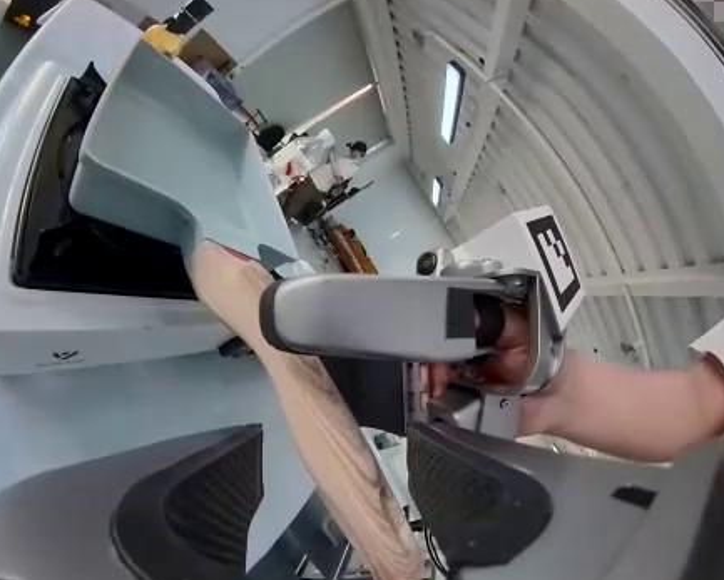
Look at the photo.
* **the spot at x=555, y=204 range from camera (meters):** 2.137
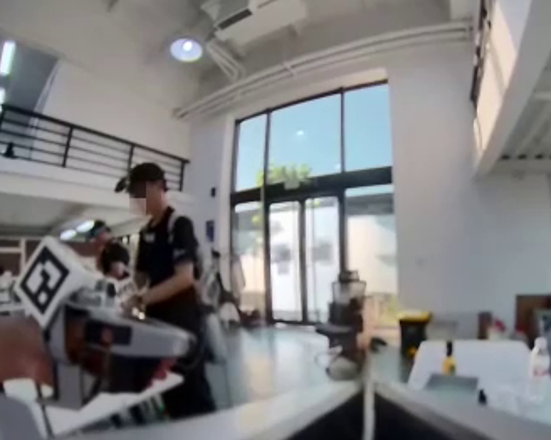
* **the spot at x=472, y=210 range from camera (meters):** 2.746
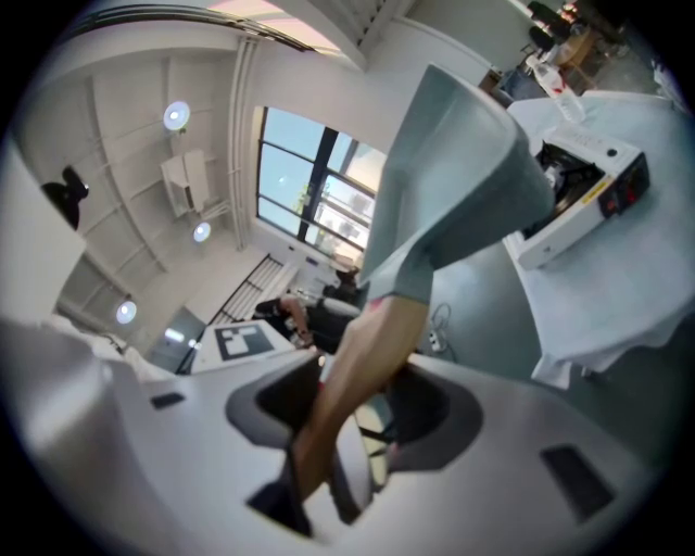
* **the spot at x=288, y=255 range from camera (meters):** 5.619
